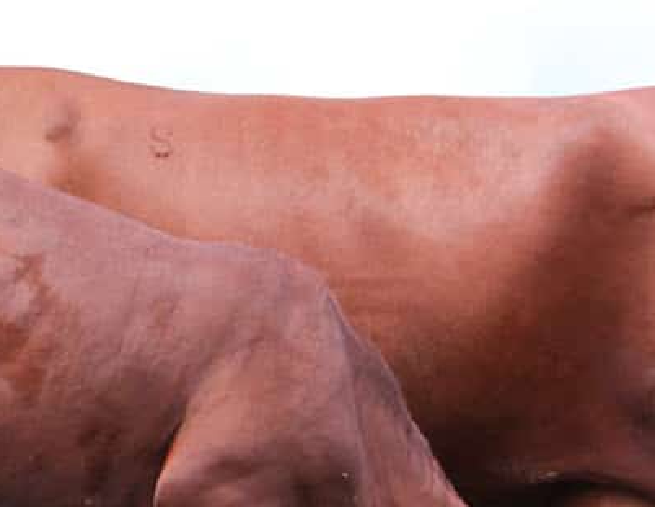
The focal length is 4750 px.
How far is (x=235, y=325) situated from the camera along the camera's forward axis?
1593 centimetres

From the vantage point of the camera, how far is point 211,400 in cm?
1577

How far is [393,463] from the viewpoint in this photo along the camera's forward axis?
16.6 m

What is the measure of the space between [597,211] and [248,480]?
110 inches

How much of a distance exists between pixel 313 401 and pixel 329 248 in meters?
1.87

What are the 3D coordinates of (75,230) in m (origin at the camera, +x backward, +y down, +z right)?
(-16.11, -0.08, -0.85)

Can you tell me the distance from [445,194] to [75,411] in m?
2.68

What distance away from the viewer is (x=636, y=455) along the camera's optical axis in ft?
59.2

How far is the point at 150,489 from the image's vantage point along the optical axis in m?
15.9

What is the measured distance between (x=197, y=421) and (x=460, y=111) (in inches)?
120

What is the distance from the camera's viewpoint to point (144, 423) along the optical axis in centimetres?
1579

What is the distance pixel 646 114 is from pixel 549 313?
41.9 inches

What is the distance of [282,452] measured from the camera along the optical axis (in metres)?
15.8

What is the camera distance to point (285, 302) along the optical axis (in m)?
16.2

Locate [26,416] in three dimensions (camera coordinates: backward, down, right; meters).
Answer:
(-15.56, 0.53, -0.99)

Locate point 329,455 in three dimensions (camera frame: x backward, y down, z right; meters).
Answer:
(-15.94, 0.68, 0.01)

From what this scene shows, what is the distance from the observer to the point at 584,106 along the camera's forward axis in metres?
18.5

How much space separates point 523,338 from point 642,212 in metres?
0.68
